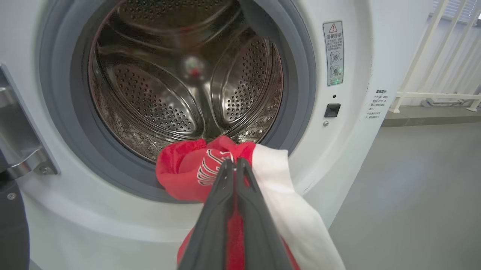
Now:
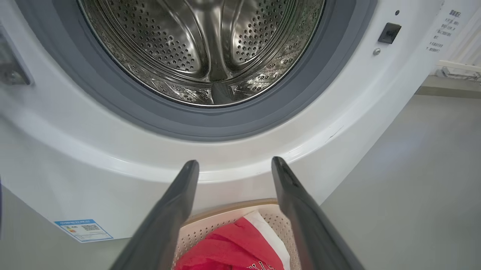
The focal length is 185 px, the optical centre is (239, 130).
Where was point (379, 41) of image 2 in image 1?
[325, 116]
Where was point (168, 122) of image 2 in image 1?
[163, 192]
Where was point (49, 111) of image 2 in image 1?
[70, 192]
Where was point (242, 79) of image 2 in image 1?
[234, 134]
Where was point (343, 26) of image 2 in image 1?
[293, 110]
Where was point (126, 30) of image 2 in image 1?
[133, 104]
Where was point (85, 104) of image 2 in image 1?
[98, 184]
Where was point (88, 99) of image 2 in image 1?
[101, 181]
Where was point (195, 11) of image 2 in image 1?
[188, 87]
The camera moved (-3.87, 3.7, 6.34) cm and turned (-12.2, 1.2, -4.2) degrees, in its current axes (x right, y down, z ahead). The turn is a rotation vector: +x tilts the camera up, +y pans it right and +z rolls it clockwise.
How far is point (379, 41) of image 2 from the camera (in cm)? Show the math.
Same point in image 1: (325, 116)
Lens distortion: too large to triangulate
Estimated depth ~ 21.9 cm
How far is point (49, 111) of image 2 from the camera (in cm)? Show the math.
Same point in image 1: (70, 192)
Lens distortion: too large to triangulate
Estimated depth ~ 19.7 cm
